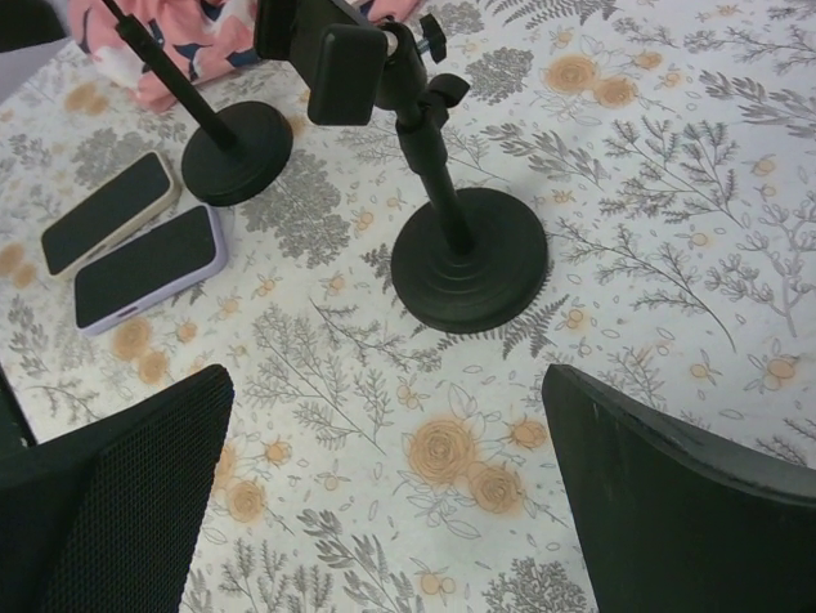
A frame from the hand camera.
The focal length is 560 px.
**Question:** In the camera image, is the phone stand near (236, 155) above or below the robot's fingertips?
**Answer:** above

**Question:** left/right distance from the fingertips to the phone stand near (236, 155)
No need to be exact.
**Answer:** 0.14 m left

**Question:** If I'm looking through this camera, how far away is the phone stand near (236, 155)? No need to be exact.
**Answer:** 0.51 m

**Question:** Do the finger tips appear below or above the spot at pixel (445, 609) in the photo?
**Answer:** above

